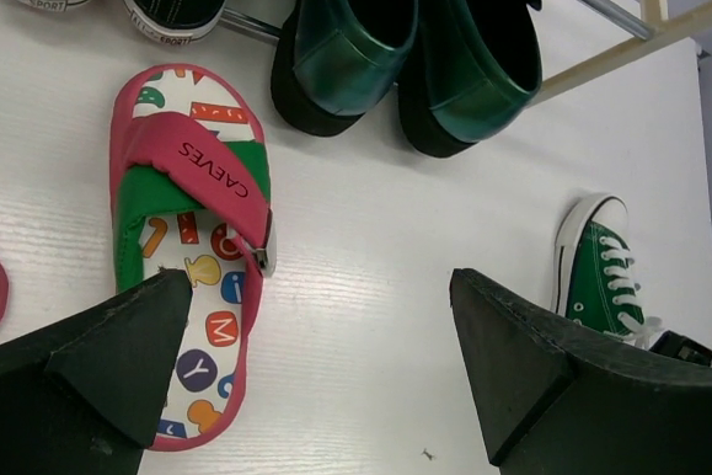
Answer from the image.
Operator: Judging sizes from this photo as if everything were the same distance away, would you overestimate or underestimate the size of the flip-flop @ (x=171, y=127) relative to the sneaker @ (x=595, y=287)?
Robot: overestimate
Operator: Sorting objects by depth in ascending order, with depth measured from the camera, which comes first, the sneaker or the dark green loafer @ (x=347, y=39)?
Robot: the dark green loafer
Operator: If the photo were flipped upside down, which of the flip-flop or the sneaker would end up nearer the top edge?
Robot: the sneaker
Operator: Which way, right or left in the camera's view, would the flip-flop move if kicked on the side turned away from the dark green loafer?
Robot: right
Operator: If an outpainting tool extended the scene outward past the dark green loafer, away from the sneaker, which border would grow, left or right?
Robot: left
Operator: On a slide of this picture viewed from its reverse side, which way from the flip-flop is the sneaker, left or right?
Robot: left
